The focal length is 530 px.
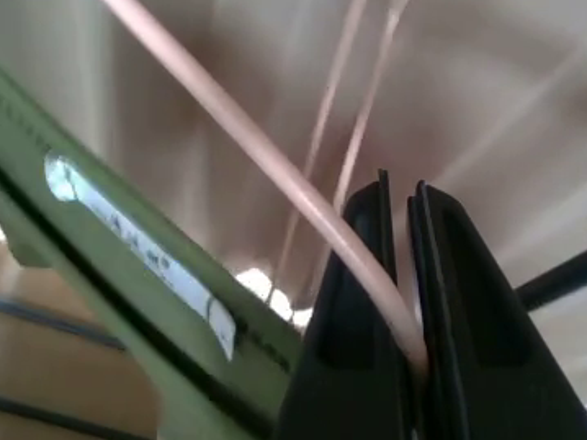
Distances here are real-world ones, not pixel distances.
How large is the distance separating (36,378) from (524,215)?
0.89 meters

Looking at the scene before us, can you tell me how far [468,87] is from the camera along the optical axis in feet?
1.71

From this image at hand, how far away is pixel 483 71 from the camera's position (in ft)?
1.64

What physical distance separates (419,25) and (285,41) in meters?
0.16

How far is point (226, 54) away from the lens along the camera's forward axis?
0.64m

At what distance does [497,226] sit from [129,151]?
0.55 metres

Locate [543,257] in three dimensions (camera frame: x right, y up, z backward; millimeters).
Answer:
(363, -55, -728)

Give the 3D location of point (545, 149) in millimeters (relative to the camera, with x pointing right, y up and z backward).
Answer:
(279, 78, -558)

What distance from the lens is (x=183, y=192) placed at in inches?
35.78

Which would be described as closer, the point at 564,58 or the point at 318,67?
the point at 564,58

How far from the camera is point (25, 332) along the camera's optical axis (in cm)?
103.9

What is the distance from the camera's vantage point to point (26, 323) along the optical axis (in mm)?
1046

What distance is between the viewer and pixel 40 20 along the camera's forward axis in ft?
2.10

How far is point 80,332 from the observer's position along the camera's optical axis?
3.463 feet

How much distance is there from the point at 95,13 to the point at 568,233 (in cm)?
63.9

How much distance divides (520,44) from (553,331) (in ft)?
2.11

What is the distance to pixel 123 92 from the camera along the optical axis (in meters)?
0.73

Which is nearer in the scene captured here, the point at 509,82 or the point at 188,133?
the point at 509,82

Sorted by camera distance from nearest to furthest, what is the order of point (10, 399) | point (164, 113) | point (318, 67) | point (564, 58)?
point (564, 58), point (318, 67), point (164, 113), point (10, 399)

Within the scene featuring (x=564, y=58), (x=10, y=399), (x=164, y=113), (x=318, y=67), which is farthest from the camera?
(x=10, y=399)

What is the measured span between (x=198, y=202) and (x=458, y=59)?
0.54 m

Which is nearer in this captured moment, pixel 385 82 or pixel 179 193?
pixel 385 82

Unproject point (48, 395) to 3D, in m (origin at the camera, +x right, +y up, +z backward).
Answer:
(-0.434, -0.315, -1.006)
